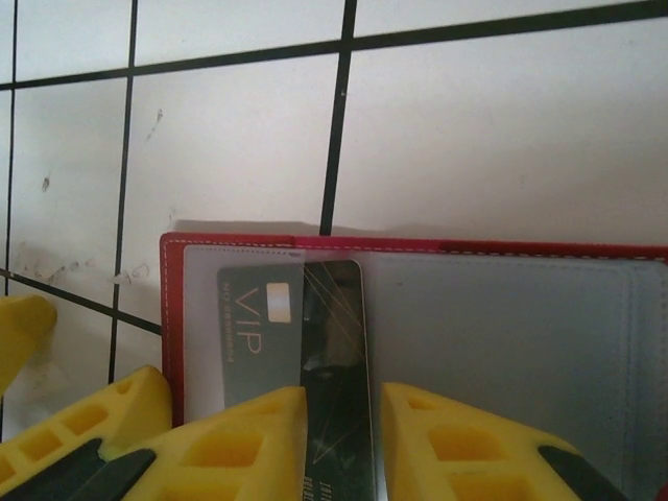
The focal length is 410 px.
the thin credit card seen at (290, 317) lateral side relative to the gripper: Left
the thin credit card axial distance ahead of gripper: 3 centimetres
